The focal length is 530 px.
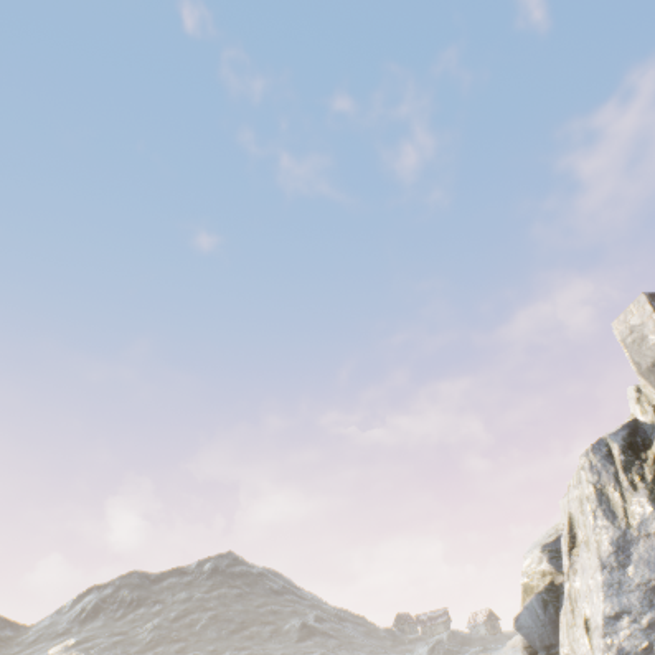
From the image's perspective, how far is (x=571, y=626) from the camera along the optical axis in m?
19.3

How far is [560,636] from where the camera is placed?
71.3 ft

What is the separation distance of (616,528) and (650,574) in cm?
175

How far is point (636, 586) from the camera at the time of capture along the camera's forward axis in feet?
50.7

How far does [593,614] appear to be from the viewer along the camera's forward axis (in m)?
16.8

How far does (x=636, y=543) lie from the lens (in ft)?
52.1

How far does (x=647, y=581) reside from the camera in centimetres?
1524

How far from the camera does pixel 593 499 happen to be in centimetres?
1827

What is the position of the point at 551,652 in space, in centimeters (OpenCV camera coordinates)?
(1069, 1556, 2274)

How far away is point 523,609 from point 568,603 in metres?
5.19

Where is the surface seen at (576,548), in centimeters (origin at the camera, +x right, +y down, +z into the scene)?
(1051, 942, 2062)

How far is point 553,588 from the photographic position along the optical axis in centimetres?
2338

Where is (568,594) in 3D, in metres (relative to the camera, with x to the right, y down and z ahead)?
(9.77, 10.92, 19.61)

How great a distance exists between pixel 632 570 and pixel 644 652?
2.42m

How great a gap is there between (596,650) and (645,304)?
1163 cm

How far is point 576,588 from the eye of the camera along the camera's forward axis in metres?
18.9
